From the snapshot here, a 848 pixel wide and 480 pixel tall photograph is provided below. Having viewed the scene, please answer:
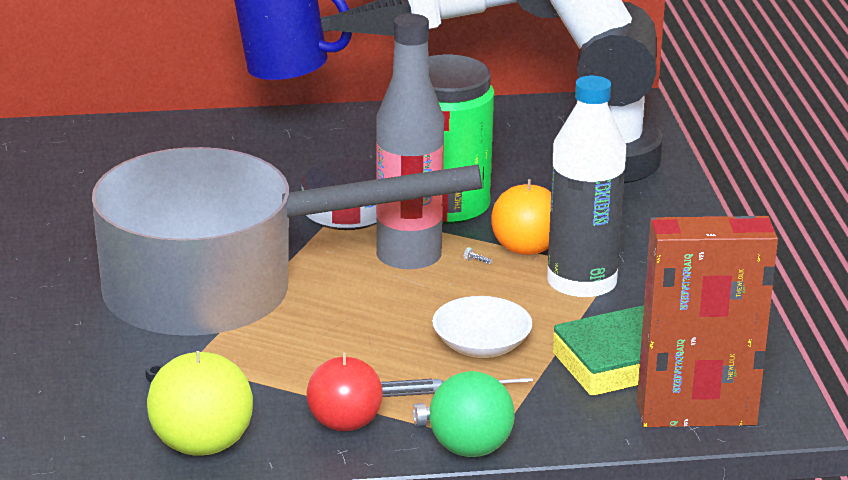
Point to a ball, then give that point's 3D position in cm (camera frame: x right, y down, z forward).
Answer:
(471, 414), at (3.6, 13.3, 159.1)

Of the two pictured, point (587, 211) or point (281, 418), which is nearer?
point (281, 418)

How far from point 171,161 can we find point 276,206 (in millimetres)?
106

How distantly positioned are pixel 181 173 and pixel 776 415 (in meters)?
0.58

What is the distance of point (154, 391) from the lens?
1.60m

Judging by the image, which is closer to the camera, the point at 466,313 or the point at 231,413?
the point at 231,413

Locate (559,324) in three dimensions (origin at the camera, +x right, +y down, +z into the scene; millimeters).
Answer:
(114, 71, 1751)

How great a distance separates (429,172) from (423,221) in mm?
79

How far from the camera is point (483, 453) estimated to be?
1.61 m

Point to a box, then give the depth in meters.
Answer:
(705, 320), 1.623 meters

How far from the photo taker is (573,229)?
1814 millimetres

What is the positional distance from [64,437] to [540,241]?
0.48m

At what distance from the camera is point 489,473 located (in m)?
1.62

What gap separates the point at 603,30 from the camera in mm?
1972

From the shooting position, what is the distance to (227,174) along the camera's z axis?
1.88 m

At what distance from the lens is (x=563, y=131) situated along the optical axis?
1794 mm

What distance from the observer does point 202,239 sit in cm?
173.3

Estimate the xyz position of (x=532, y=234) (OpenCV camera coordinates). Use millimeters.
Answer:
(98, -5, 1874)

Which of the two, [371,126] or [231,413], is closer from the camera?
[231,413]
